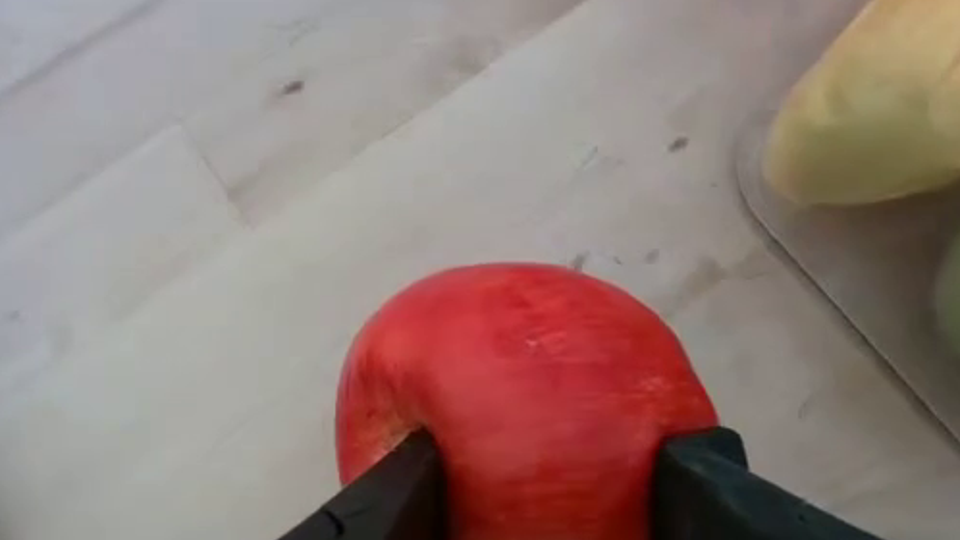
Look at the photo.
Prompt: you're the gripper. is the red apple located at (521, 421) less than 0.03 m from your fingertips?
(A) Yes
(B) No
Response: (A) Yes

